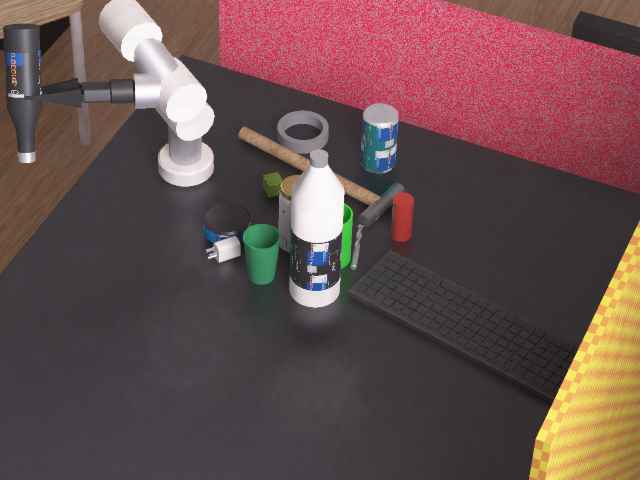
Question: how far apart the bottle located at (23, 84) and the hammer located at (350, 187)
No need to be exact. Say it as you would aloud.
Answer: Two feet

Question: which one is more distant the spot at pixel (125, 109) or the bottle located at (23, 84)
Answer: The spot at pixel (125, 109)

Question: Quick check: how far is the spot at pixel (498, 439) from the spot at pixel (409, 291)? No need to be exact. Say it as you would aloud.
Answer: One foot

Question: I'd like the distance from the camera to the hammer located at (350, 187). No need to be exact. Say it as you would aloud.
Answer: Eleven feet

